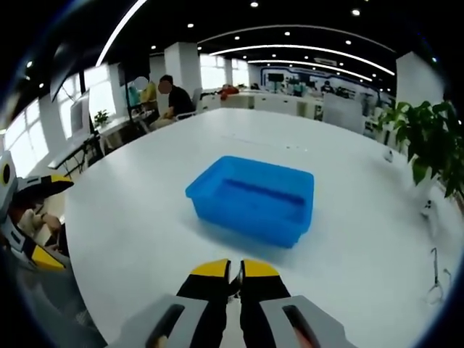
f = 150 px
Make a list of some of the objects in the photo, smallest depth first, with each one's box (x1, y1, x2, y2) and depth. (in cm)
- blue plastic bin: [186, 156, 314, 248]; 25.4 cm
- office chair: [175, 88, 202, 121]; 180.1 cm
- computer monitor: [298, 73, 312, 86]; 388.8 cm
- computer monitor: [268, 73, 284, 82]; 430.2 cm

